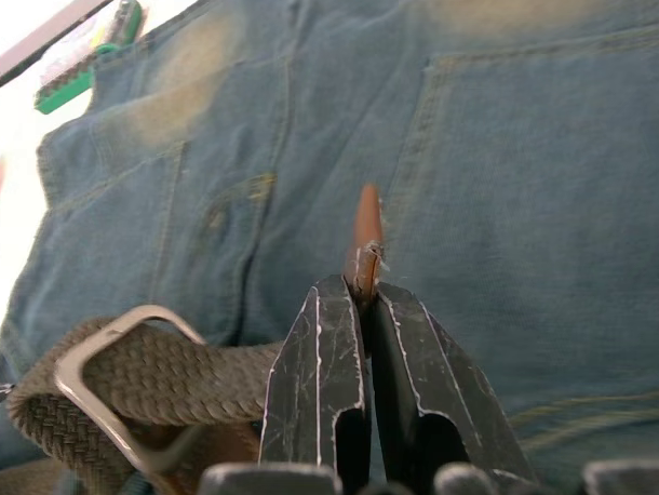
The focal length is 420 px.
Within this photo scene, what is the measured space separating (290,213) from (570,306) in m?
0.133

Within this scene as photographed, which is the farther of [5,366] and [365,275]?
[5,366]

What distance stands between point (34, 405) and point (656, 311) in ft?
0.659

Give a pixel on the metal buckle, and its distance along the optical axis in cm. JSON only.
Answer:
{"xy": [93, 362], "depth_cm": 13.9}

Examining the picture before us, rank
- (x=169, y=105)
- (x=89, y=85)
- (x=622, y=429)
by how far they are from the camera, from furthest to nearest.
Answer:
(x=89, y=85)
(x=169, y=105)
(x=622, y=429)

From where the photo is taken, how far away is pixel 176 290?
0.236 m

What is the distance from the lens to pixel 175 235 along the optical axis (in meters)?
0.259

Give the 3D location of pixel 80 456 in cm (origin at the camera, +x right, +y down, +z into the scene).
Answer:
(-8.6, 7.2, 14.6)

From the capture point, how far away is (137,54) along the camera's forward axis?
1.356 ft

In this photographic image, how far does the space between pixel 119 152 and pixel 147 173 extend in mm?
57

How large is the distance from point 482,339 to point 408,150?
3.65 inches

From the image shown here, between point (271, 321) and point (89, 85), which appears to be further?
point (89, 85)

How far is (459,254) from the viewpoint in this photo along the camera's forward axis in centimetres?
16.8

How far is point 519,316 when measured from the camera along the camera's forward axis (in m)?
0.149

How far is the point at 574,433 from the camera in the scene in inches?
4.87

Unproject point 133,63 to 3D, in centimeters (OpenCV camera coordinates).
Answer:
(-19.3, -18.1, 41.3)

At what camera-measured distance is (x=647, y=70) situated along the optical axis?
0.162 meters

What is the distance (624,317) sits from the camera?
13.2cm
